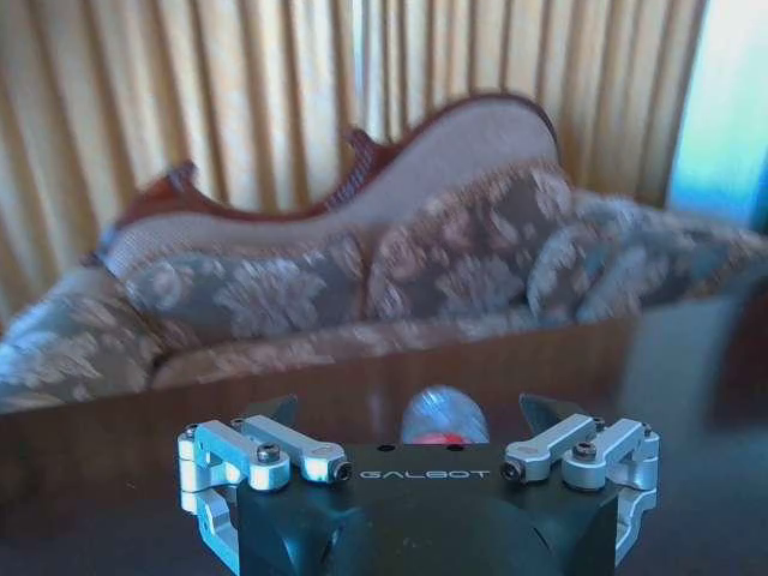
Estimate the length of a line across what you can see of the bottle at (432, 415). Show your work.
Actual span ~ 6.6 cm
Edges: (403, 415), (483, 415)
Span in the image = 483 - 403 = 80 px
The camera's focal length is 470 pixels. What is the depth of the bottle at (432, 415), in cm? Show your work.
Depth = focal length * actual span / span in the image = 470 * 6.6 / 80 = 38.8 cm
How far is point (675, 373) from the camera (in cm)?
49.0
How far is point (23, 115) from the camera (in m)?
1.758
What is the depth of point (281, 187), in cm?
212.4
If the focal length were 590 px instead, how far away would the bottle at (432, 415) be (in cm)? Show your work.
Depth = focal length * actual span / span in the image = 590 * 6.6 / 80 = 48.7 cm
